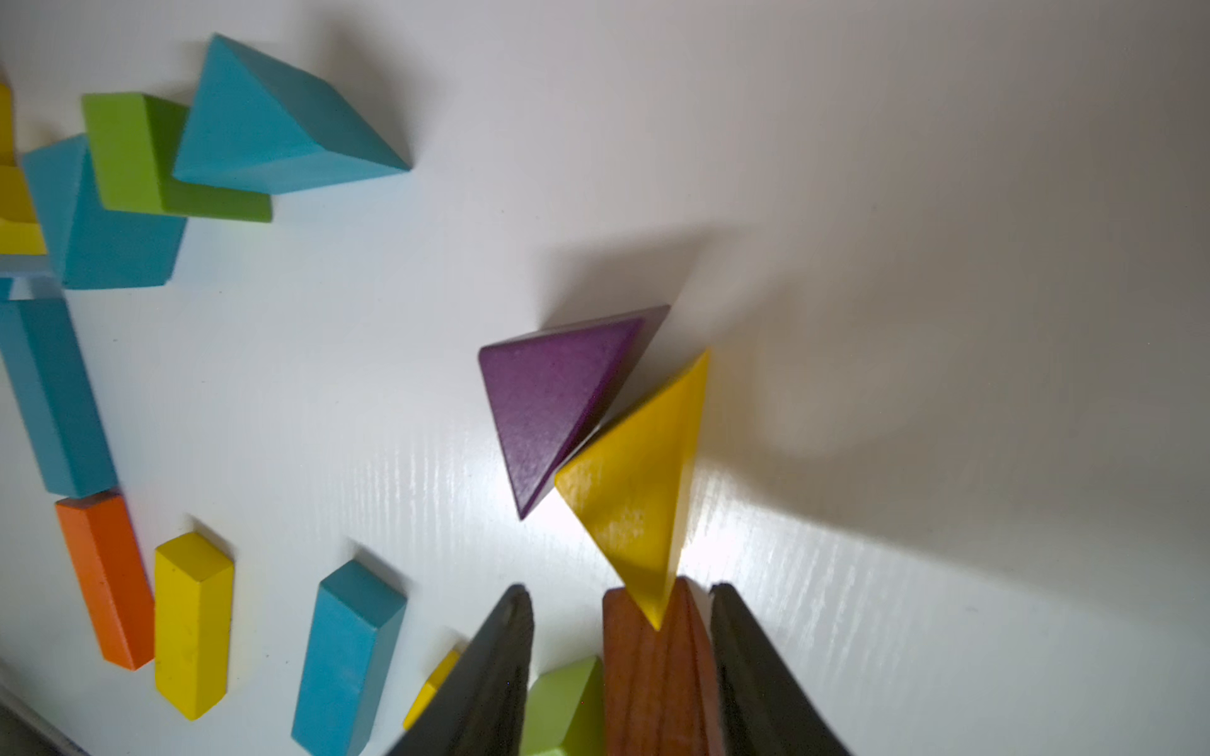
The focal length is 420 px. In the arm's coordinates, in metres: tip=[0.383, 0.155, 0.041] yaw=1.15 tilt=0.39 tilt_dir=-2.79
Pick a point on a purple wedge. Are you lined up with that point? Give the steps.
Purple wedge: at (555, 399)
Where the gripper would land: (622, 595)
Offset right in the image ≈ -0.016 m
Offset up in the image ≈ 0.045 m
Image right, in the arm's axes = (cos(yaw), sin(yaw)) = (cos(1.15), sin(1.15)) = (0.408, 0.913)
Image up, in the arm's axes = (-sin(yaw), cos(yaw)) = (-0.913, 0.408)
Move = offset right · image right + offset up · image up = -0.016 · (0.408, 0.913) + 0.045 · (-0.913, 0.408) = (-0.048, 0.004) m
Goal = tip + move = (0.383, 0.155) + (-0.048, 0.004) = (0.335, 0.159) m
Distance to move = √((-0.048)² + 0.004²) = 0.048 m
Lined up (within 0.02 m)? 0.048 ≥ 0.02, so no
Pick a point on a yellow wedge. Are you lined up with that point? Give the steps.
Yellow wedge: at (638, 485)
Where the gripper would land: (622, 595)
Offset right in the image ≈ 0.004 m
Offset up in the image ≈ 0.027 m
Image right, in the arm's axes = (cos(yaw), sin(yaw)) = (cos(1.15), sin(1.15)) = (0.408, 0.913)
Image up, in the arm's axes = (-sin(yaw), cos(yaw)) = (-0.913, 0.408)
Move = offset right · image right + offset up · image up = 0.004 · (0.408, 0.913) + 0.027 · (-0.913, 0.408) = (-0.023, 0.015) m
Goal = tip + move = (0.383, 0.155) + (-0.023, 0.015) = (0.360, 0.170) m
Distance to move = √((-0.023)² + 0.015²) = 0.027 m
Lined up (within 0.02 m)? 0.027 ≥ 0.02, so no
